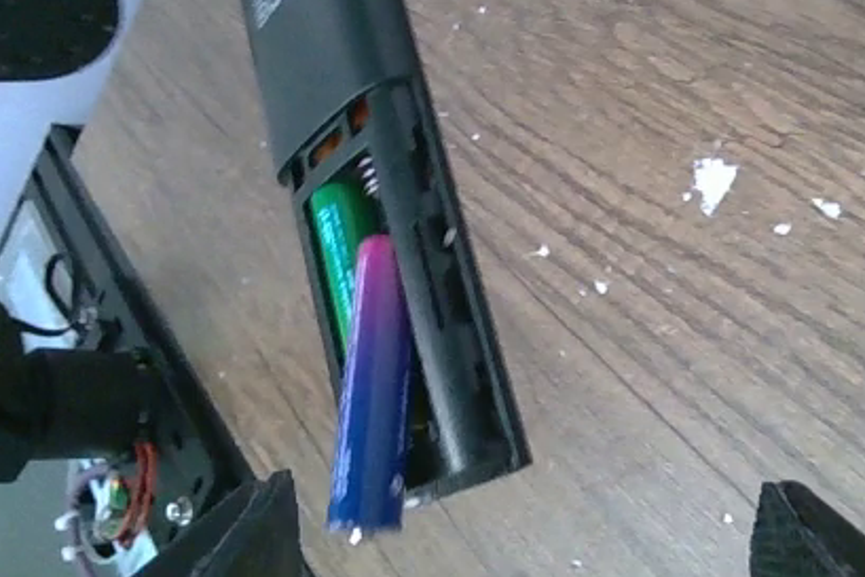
Camera frame question: should the TCP go up or down to point at the green battery at 341,208?
up
What is the two-direction offset between the gripper axis and the purple-blue battery at 373,398? Roughly is fine.
left 26 mm / up 1 mm
Along the gripper's pointing direction, how far is the fingertip plane from the purple-blue battery at 373,398? Roughly is fine.
23 mm
If the hand keeps moving straight where it points, how far until the fingertips are level with the green battery at 341,208? Roughly is fine.
51 mm
Which way is the green battery at 341,208 from the fingertips, left or right, and how far? Roughly is fine.
left 35 mm
